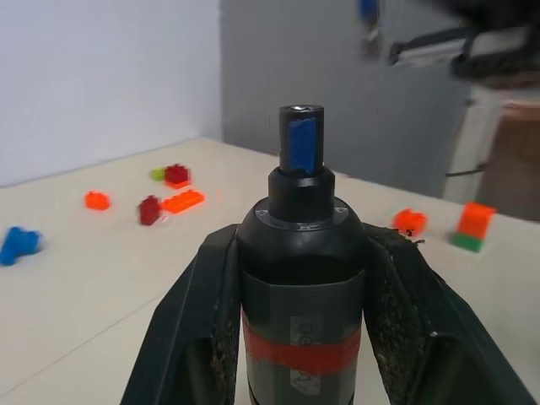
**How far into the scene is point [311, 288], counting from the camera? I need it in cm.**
7.5

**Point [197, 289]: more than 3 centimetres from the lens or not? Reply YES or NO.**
YES

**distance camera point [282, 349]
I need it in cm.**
8.3

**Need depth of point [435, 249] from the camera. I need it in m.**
0.411

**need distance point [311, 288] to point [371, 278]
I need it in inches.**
0.6

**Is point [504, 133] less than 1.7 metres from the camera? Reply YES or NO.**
YES

